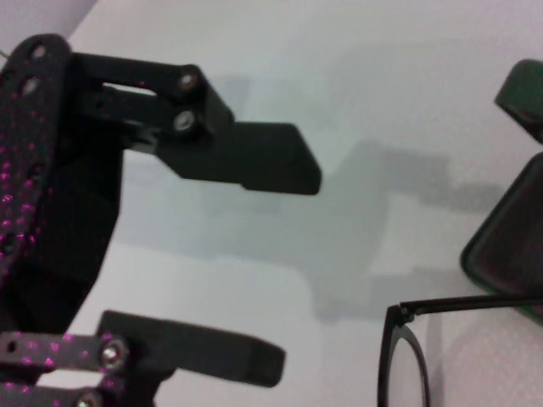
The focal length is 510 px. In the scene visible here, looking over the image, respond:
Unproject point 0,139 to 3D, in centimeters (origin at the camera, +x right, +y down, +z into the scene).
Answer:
(-7.1, -1.7, 13.4)

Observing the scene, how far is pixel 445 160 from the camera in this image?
0.244 metres

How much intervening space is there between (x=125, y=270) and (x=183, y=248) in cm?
4.8

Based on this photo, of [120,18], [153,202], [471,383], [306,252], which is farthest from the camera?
[120,18]

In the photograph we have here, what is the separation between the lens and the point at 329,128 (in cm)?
28.7

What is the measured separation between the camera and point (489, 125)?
239 millimetres

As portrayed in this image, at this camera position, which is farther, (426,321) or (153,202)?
(153,202)

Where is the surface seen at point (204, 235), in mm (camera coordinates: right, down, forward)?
(-43, 18, 305)

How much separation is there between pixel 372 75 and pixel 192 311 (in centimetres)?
16.5

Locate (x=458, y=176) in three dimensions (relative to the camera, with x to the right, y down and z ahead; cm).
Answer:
(8.3, -1.3, 23.7)

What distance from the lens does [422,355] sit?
0.211 meters

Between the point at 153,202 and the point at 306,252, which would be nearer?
the point at 306,252

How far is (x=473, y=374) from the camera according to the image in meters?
0.201

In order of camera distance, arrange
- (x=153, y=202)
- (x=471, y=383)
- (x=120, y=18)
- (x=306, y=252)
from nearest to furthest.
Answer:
(x=471, y=383)
(x=306, y=252)
(x=153, y=202)
(x=120, y=18)

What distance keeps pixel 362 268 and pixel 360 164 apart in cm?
5.6

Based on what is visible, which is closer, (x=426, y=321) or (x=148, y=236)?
(x=426, y=321)

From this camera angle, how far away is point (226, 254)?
0.290m

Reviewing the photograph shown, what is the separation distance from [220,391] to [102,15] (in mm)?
375

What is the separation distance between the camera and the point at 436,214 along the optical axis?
0.235m

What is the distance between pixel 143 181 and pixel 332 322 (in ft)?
0.587

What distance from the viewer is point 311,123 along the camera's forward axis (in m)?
0.295

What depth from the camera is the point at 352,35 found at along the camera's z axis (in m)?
0.307

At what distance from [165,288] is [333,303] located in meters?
0.111
